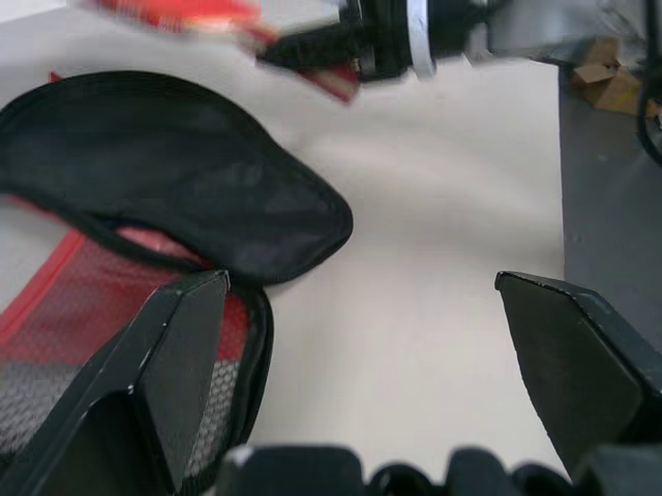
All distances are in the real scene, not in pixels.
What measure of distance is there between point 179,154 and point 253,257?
122 millimetres

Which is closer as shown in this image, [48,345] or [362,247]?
[48,345]

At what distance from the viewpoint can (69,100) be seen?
1.040 feet

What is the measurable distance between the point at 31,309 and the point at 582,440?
0.219 m

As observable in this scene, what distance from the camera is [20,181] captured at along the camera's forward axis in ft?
0.849

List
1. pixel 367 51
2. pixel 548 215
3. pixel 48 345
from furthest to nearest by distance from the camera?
pixel 548 215 → pixel 367 51 → pixel 48 345

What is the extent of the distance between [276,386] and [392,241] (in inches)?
5.04

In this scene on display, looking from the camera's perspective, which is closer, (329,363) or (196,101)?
(329,363)

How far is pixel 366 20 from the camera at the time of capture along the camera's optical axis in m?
0.237

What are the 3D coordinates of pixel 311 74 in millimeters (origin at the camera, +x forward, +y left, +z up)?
(272, 13, 117)

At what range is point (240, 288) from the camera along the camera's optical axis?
0.223 m

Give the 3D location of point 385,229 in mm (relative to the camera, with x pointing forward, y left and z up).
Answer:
(284, -38, 14)

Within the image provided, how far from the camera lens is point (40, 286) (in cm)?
19.8

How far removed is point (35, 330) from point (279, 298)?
0.382 ft

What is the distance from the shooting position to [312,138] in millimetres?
343

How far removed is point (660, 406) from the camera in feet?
0.186

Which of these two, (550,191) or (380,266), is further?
(550,191)

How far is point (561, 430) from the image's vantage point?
0.076m

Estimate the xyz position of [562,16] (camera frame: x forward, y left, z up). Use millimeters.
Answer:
(214, -123, 124)

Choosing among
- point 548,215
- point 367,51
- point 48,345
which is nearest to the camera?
point 48,345

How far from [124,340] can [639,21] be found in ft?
0.915

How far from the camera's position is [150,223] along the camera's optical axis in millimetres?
244
